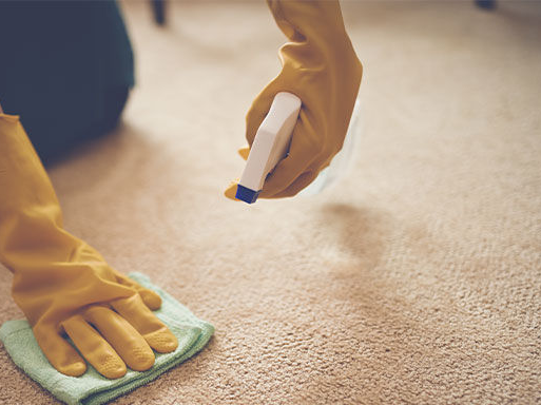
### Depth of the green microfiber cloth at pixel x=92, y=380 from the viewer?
That's 470 mm.

